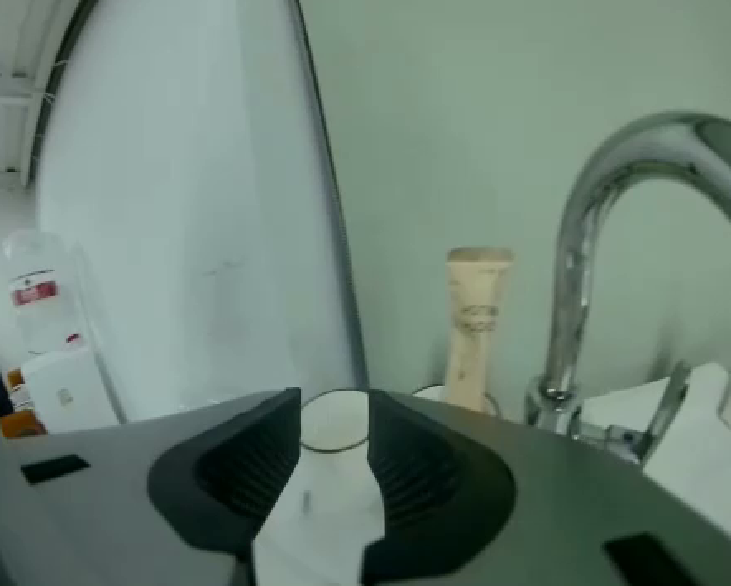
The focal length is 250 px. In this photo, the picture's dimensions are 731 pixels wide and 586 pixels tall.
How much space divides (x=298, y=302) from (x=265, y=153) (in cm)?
19.1

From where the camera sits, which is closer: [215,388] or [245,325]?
[245,325]

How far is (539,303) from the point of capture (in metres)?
0.325

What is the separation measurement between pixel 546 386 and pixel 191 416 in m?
0.204

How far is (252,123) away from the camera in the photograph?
0.237m

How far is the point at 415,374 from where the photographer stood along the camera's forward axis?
407 mm

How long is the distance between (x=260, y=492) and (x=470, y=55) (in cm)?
49.6

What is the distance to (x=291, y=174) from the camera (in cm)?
30.6

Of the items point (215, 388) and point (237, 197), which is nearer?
point (237, 197)

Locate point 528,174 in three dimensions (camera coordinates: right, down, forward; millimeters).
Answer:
(225, -153, 290)

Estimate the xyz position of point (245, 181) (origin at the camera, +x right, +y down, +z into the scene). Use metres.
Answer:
(-0.139, -0.130, 0.253)

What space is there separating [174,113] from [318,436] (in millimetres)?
480

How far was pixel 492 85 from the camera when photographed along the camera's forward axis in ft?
0.884

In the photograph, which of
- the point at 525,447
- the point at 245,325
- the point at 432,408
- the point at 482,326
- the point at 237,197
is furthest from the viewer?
the point at 245,325

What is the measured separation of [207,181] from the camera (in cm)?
27.2

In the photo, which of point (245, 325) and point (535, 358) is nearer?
point (245, 325)

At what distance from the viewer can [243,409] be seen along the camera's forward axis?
0.081 metres

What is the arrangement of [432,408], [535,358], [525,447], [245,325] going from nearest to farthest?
[525,447] < [432,408] < [245,325] < [535,358]

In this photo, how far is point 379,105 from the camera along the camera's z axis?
324 millimetres

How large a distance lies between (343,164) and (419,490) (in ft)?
1.315

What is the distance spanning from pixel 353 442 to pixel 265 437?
4.56 inches

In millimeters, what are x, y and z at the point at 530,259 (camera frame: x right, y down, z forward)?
(228, -42, 316)

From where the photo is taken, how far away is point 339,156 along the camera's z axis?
1.191 ft
